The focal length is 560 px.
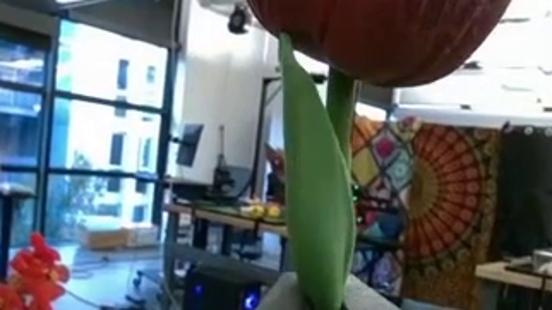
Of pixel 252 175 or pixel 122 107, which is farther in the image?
pixel 122 107

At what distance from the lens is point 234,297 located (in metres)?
3.264

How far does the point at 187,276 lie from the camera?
3.460m

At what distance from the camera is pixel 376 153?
5232 mm

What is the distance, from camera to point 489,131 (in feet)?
15.185

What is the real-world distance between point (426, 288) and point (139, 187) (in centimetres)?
290.6

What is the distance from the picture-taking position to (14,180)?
4.857m

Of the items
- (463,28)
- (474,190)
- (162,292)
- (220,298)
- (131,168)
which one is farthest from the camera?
(131,168)

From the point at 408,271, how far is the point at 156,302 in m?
2.211

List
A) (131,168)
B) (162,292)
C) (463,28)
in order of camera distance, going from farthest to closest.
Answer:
(131,168)
(162,292)
(463,28)

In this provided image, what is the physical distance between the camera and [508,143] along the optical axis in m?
4.497

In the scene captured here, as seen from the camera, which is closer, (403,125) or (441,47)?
(441,47)

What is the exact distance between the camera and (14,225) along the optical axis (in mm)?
4643

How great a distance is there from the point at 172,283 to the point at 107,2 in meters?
2.958

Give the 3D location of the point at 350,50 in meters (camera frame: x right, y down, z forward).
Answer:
(0.014, -0.019, 0.104)

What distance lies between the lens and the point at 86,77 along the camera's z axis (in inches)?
211.81

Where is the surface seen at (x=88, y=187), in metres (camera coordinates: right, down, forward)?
(-1.766, 0.313, 5.229)

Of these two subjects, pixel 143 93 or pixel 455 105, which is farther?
pixel 143 93

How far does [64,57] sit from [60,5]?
1.508 feet

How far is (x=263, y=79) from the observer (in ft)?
17.586

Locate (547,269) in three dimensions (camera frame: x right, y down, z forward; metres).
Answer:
(1.253, 0.530, 2.523)

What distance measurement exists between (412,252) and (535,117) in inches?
61.23

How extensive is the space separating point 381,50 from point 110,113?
566.7 cm
